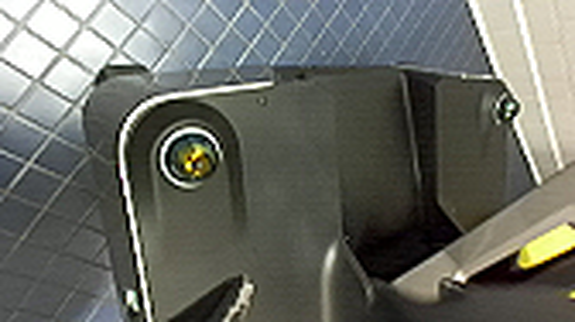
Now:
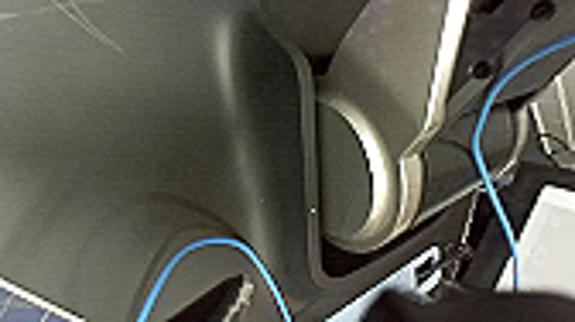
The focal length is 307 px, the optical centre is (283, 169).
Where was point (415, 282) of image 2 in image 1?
out of view
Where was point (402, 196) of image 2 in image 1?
out of view
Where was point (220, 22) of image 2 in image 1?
[323, 256]
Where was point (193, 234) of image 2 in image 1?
out of view
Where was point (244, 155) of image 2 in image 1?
out of view
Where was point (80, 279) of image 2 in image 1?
out of view
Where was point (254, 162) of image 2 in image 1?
out of view
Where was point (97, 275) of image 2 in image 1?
out of view
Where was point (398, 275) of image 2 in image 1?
out of view
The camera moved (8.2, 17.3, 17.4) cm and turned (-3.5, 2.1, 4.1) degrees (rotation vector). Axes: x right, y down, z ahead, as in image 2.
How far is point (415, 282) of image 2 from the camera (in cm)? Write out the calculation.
Match in image 1: out of view, so can't triangulate
Depth ~ 35.9 cm
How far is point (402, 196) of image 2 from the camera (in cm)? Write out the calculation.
Match in image 1: out of view, so can't triangulate
Depth ~ 17.5 cm
